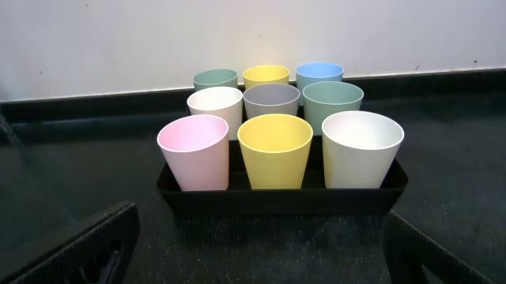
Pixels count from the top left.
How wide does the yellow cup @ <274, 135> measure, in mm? 69
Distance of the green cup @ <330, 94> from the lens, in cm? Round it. 38
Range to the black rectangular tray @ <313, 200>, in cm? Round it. 27
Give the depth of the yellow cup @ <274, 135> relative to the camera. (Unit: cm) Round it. 31
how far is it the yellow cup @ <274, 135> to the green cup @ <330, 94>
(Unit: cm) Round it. 13
